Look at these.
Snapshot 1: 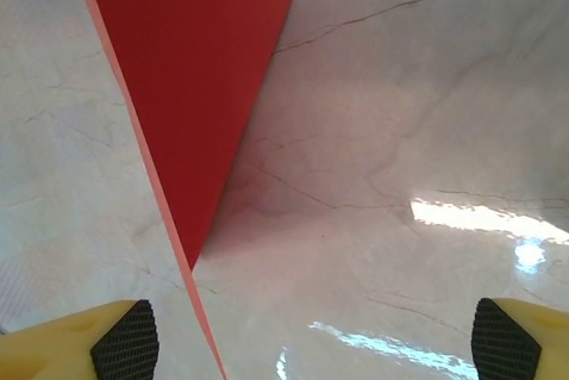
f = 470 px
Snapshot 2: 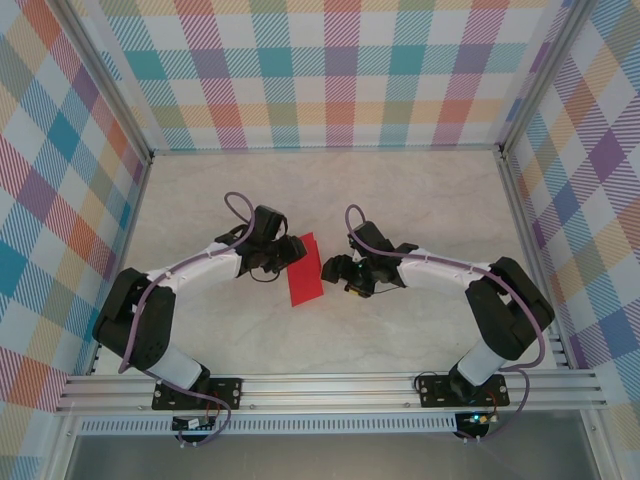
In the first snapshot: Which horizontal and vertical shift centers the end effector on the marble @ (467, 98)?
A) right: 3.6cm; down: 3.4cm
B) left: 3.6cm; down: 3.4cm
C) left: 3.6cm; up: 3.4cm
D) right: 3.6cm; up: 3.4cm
D
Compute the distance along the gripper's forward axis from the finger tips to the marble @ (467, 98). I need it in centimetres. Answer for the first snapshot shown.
3.5cm
